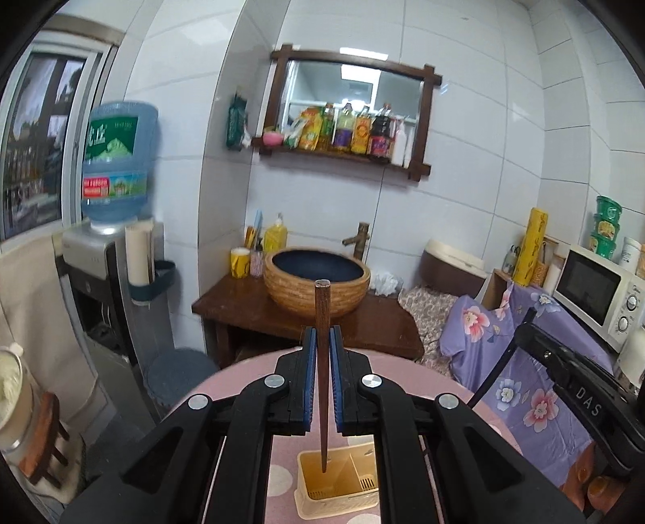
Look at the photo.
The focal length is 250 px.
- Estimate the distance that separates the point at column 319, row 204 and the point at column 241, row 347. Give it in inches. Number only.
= 27.0
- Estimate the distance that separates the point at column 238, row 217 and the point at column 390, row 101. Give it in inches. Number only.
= 33.7
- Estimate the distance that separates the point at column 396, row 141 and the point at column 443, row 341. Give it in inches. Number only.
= 30.0
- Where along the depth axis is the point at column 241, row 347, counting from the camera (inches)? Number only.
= 35.6
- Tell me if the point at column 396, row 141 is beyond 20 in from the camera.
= Yes.
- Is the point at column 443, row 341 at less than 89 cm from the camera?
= Yes.
